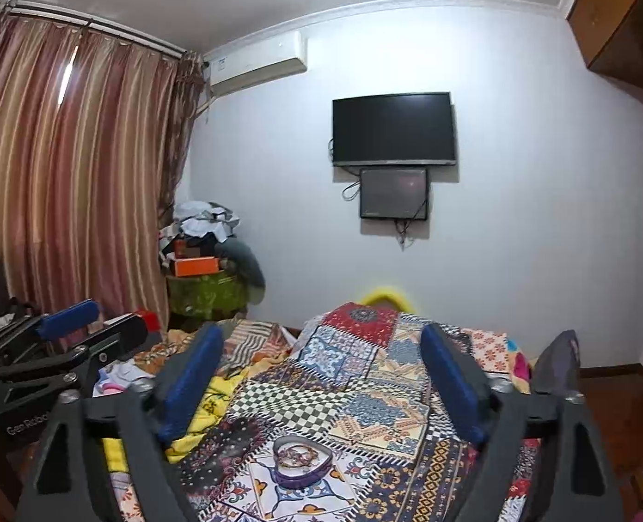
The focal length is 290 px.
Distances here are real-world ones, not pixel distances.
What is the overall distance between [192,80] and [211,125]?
47.8 centimetres

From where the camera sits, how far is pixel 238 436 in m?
0.45

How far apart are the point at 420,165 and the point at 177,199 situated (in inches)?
75.10

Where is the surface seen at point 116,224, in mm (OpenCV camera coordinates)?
(-1394, -236, 1565)

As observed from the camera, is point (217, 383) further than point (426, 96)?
No

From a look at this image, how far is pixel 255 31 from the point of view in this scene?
1725 mm

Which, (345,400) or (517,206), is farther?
(517,206)

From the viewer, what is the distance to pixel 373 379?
76.1cm

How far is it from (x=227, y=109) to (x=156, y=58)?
32.76 inches

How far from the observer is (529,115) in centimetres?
116.6

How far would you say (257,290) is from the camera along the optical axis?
6.771 feet

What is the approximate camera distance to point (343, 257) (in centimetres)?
176.8

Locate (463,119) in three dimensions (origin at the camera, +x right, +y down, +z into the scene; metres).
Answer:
(0.820, -0.804, 1.342)

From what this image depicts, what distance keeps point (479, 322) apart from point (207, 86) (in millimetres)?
2746

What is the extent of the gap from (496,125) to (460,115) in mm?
225

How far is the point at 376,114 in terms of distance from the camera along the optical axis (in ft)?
4.86

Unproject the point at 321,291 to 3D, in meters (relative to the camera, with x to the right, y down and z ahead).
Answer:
(-0.003, 0.198, 1.864)

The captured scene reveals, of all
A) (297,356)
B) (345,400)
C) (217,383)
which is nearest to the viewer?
(345,400)

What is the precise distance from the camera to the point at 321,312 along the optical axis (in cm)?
188.7

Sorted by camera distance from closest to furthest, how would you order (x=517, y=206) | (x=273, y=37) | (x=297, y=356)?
(x=297, y=356)
(x=517, y=206)
(x=273, y=37)

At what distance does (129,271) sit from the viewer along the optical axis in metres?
1.62

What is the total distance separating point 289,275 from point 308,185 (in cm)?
61.4

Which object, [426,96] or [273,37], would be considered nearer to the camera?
[426,96]
